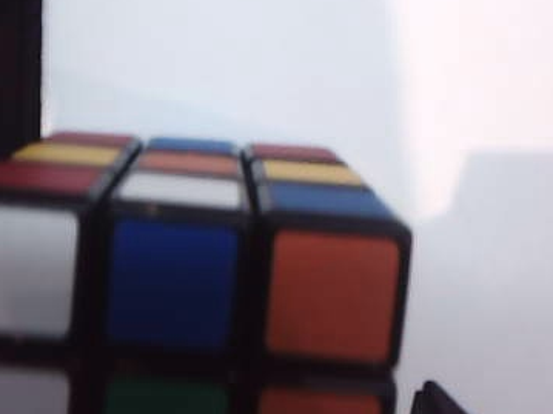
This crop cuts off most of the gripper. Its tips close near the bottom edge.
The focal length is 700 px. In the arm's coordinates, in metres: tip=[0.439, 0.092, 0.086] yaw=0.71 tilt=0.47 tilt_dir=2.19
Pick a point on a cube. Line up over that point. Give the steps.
Cube: at (173, 322)
Spot straight below the gripper: (155, 407)
Gap right in the image ≈ 0.002 m
Gap up in the image ≈ 0.015 m
Image right, in the arm's axes = (cos(yaw), sin(yaw)) = (cos(0.71), sin(0.71)) = (0.758, 0.652)
Image up, in the arm's axes = (-sin(yaw), cos(yaw)) = (-0.652, 0.758)
Move = gap right * image right + gap up * image up = 0.002 * (0.758, 0.652) + 0.015 * (-0.652, 0.758) = (-0.008, 0.013) m
Goal = tip + move = (0.439, 0.092) + (-0.008, 0.013) = (0.431, 0.105) m
Length of the move = sqrt((-0.008)^2 + 0.013^2) = 0.015 m
Already lined up (within 0.02 m)? 0.015 < 0.02, so yes
